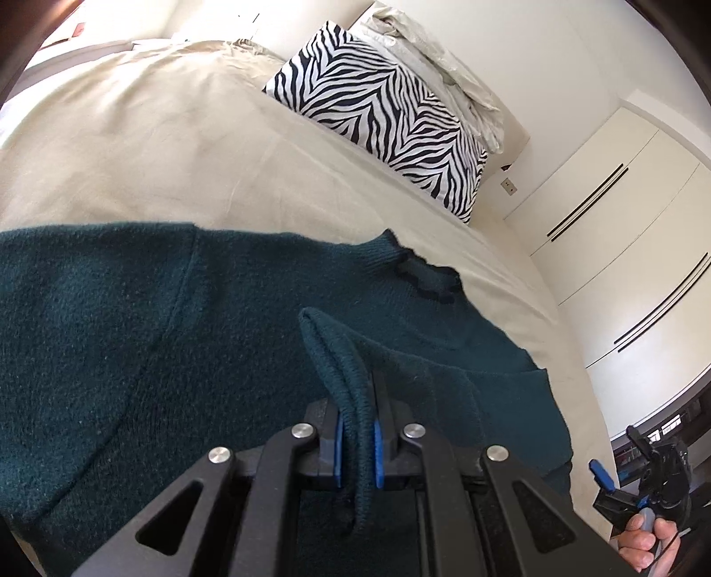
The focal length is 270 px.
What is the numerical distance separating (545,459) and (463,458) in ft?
0.896

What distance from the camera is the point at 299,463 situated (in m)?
0.068

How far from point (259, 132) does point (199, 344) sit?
0.273m

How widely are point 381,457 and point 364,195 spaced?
1.000 feet

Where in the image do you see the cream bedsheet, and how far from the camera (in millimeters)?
(187, 145), 176 millimeters

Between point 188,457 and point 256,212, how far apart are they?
0.165 m

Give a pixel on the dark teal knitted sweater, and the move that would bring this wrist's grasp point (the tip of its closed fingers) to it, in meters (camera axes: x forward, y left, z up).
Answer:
(187, 338), offset (-0.023, 0.077, 0.019)

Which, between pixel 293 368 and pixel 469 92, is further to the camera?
pixel 469 92

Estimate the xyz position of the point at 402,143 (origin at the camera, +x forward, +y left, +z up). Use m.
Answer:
(0.517, -0.105, 0.356)

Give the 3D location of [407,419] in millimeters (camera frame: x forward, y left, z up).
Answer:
(88, -18, -41)

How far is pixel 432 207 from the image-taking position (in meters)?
0.487

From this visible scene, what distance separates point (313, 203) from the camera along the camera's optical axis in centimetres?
23.6

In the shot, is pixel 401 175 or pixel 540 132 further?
pixel 540 132

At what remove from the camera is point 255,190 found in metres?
0.197

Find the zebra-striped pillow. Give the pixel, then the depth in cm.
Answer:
(383, 110), 47.6 cm

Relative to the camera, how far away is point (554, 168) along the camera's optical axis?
152.8 cm

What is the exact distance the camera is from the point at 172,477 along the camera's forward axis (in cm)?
7.4

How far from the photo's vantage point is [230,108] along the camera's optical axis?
0.262 m

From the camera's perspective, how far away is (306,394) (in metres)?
0.131

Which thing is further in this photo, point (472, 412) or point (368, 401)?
point (472, 412)
